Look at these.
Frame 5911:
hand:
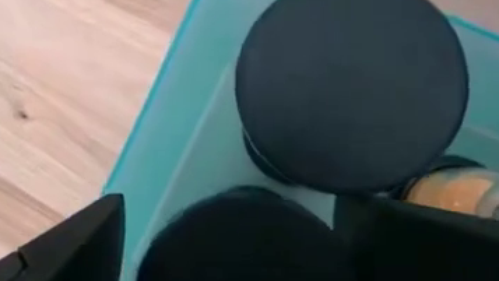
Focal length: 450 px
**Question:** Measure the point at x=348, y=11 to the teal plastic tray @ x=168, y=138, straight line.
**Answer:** about 4.6 inches

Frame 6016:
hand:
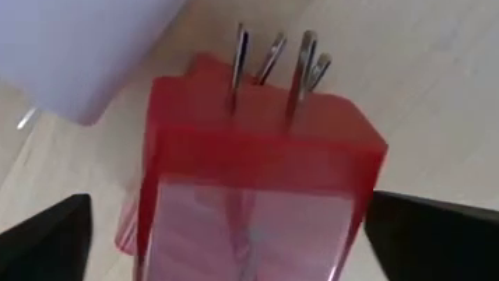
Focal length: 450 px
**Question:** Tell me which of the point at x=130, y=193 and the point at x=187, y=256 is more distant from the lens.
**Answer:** the point at x=130, y=193

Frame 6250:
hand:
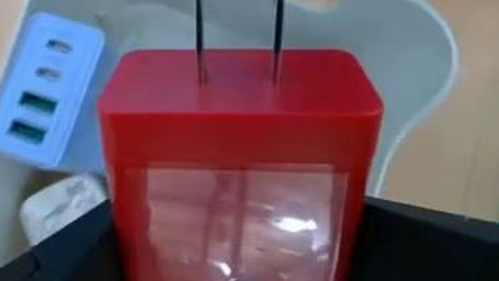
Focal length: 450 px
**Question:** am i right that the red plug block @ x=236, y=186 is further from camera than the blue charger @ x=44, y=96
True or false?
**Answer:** false

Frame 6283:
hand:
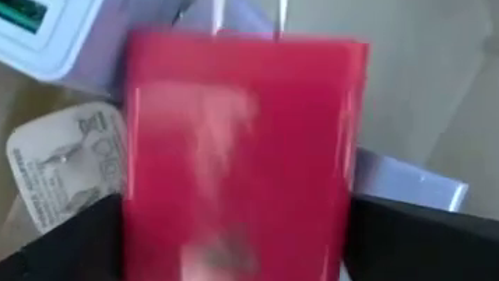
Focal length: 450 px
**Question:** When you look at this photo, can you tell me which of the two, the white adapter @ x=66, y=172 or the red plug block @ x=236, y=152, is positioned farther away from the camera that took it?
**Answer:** the white adapter

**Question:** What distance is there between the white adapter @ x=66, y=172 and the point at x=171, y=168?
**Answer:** about 1.5 inches

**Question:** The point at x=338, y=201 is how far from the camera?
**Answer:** about 3.6 inches

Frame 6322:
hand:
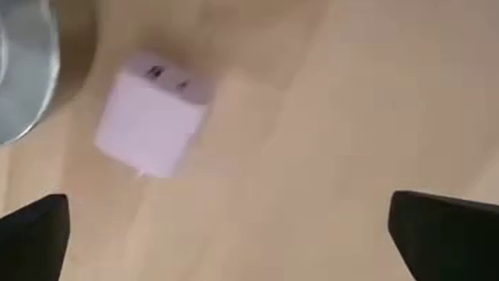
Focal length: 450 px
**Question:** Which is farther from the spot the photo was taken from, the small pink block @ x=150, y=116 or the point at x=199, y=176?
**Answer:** the point at x=199, y=176

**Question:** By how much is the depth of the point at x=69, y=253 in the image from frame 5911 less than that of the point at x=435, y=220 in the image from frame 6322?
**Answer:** 1.1 inches

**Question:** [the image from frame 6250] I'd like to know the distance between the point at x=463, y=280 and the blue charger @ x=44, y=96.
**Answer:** about 4.7 inches

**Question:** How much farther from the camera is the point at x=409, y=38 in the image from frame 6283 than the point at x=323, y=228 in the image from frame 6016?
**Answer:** 2.6 inches

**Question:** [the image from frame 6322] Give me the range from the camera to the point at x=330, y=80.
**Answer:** about 7.9 inches

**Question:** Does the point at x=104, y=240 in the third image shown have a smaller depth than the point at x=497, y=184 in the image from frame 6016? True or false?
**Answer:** true

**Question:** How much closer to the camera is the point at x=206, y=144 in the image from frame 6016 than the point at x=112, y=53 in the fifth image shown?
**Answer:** 5.0 inches

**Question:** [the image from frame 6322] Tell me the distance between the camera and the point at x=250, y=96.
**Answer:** about 8.3 inches

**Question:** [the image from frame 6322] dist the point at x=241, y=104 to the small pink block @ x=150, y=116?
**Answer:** about 1.8 inches

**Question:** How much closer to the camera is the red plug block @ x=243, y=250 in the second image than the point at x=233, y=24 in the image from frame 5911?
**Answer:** 4.3 inches

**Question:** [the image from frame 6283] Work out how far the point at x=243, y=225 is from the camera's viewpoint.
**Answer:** about 3.5 inches

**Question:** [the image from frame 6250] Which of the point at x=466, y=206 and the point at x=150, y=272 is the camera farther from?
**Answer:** the point at x=466, y=206

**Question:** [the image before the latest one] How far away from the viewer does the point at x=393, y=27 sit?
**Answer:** about 6.2 inches

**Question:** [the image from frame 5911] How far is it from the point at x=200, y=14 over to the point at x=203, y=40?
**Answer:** about 0.5 inches

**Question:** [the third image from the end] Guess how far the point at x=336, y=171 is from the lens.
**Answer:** about 3.1 inches

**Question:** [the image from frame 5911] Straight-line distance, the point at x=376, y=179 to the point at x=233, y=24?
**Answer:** about 5.0 inches

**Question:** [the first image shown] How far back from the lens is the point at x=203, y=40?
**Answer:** about 7.9 inches

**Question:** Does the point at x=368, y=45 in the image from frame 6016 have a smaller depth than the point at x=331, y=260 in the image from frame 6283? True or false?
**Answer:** false

